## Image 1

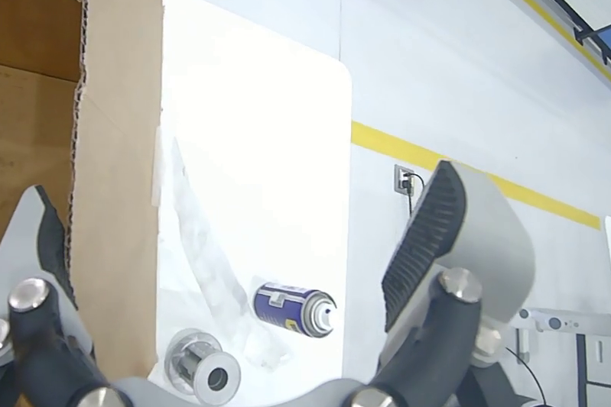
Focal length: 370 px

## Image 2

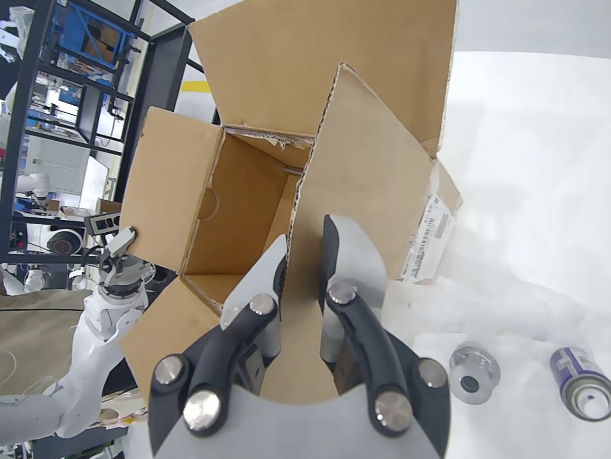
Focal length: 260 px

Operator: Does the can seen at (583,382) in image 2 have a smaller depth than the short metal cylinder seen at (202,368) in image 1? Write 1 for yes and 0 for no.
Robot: 1
